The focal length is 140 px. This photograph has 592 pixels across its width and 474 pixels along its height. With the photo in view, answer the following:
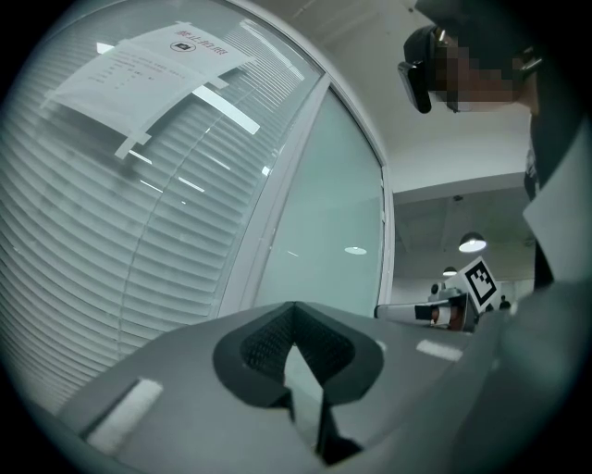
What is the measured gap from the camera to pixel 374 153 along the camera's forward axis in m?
1.014

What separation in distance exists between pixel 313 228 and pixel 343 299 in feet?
1.017

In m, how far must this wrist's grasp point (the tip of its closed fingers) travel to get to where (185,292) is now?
0.195

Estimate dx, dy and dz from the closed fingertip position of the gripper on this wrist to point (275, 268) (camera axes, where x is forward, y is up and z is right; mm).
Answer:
(195, -18, -57)

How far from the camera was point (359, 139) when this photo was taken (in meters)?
0.802

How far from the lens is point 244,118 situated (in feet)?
0.840

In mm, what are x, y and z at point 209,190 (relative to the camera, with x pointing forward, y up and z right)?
(212, 80, -151)

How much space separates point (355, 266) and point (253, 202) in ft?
1.635

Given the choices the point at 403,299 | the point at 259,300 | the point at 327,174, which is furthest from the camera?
the point at 403,299

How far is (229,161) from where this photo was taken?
23.7 centimetres

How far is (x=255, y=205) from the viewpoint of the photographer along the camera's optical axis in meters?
0.247

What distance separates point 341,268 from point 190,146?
1.786 feet

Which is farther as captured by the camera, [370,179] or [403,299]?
[403,299]

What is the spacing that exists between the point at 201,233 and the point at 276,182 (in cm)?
17.3

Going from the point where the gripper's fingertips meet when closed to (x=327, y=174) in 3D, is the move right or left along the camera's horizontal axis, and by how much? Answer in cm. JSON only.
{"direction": "right", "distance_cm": 10.4}

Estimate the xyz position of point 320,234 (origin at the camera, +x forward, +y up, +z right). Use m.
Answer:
(0.419, 0.004, 0.071)

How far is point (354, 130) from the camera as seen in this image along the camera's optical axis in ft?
2.530

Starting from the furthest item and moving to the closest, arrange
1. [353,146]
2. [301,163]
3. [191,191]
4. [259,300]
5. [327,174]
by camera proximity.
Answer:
[353,146] → [327,174] → [301,163] → [259,300] → [191,191]

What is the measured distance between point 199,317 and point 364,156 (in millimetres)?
1116

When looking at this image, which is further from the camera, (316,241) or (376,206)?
(376,206)

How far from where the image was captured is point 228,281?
7.93 inches

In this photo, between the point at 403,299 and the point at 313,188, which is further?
the point at 403,299

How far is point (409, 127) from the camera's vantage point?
1279 millimetres

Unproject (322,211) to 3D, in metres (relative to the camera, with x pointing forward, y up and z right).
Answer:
(0.435, 0.078, 0.080)

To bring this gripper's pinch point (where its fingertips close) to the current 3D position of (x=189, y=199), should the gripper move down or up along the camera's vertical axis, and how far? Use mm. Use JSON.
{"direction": "up", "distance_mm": 113}

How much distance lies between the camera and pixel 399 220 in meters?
3.347

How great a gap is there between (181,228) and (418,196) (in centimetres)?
162.5
